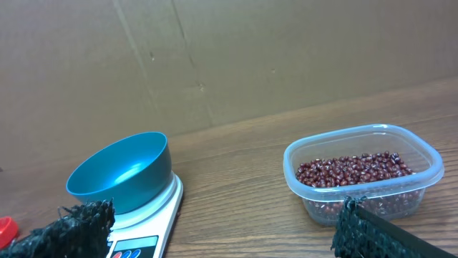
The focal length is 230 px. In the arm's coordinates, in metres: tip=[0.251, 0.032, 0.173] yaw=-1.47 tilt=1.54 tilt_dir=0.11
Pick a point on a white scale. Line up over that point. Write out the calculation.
White scale: at (139, 236)
Where the gripper would land: below the picture
Gap right in the picture ≈ -0.177 m
Gap up in the picture ≈ 0.157 m
Picture right, in the arm's axes = (cos(yaw), sin(yaw)) = (cos(-1.47), sin(-1.47)) = (0.101, -0.995)
Picture up, in the arm's axes = (-sin(yaw), cos(yaw)) = (0.995, 0.101)
Move = gap right × picture right + gap up × picture up = -0.177 × (0.101, -0.995) + 0.157 × (0.995, 0.101) = (0.138, 0.192) m
Goal = tip + move = (0.251, 0.032) + (0.138, 0.192) = (0.389, 0.224) m
Length of the move = √(0.138² + 0.192²) = 0.236 m
Lined up already (within 0.02 m)? 0.236 ≥ 0.02, so no
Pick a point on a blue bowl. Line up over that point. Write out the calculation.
Blue bowl: at (122, 160)
Where the gripper would land: below the picture
Gap right in the picture ≈ -0.247 m
Gap up in the picture ≈ 0.306 m
Picture right, in the arm's axes = (cos(yaw), sin(yaw)) = (cos(-1.47), sin(-1.47)) = (0.101, -0.995)
Picture up, in the arm's axes = (-sin(yaw), cos(yaw)) = (0.995, 0.101)
Move = gap right × picture right + gap up × picture up = -0.247 × (0.101, -0.995) + 0.306 × (0.995, 0.101) = (0.280, 0.277) m
Goal = tip + move = (0.251, 0.032) + (0.280, 0.277) = (0.531, 0.309) m
Length of the move = √(0.280² + 0.277²) = 0.394 m
Lined up already (within 0.02 m)? 0.394 ≥ 0.02, so no
